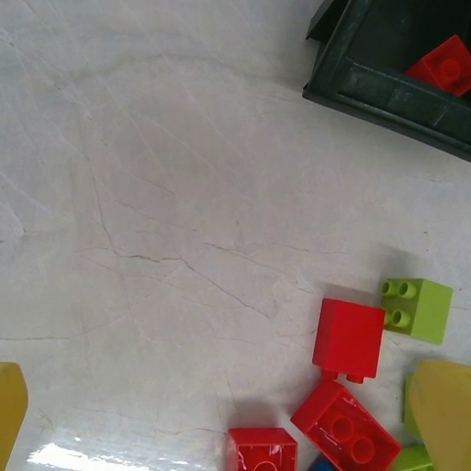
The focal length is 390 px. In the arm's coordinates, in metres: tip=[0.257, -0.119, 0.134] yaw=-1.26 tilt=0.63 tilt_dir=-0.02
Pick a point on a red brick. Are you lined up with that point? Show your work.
Red brick: pixel (445, 66)
Where the gripper would land if lowered straight down: (165, 332)
Gap right in the image ≈ 0.162 m
Gap up in the image ≈ 0.155 m
Image right, in the arm's axes = (cos(yaw), sin(yaw)) = (cos(-1.26), sin(-1.26)) = (0.306, -0.952)
Image up, in the arm's axes = (-sin(yaw), cos(yaw)) = (0.952, 0.306)
Move = gap right × image right + gap up × image up = 0.162 × (0.306, -0.952) + 0.155 × (0.952, 0.306) = (0.197, -0.107) m
Goal = tip + move = (0.257, -0.119) + (0.197, -0.107) = (0.454, -0.226) m
Length of the move = √(0.197² + (-0.107)²) = 0.224 m
Lined up (within 0.02 m)? 0.224 ≥ 0.02, so no
